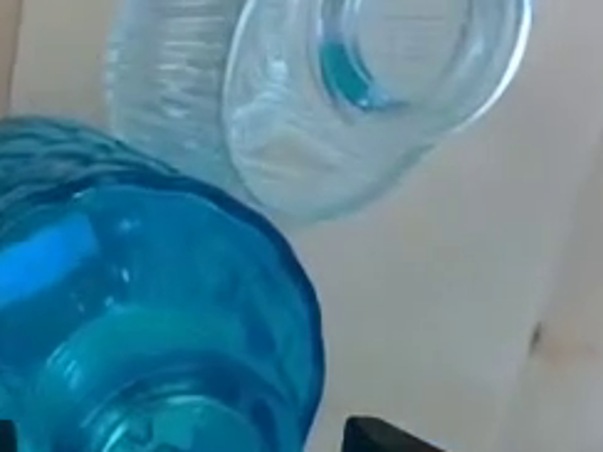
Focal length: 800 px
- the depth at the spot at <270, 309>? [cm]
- Its depth is about 11.7 cm.
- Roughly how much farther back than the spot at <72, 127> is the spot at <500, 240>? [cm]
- The spot at <500, 240> is farther by 6.7 cm.
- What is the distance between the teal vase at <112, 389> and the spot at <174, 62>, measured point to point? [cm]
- Close to 10.4 cm.
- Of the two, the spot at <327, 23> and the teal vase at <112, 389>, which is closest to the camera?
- The teal vase at <112, 389>, by the look of it.
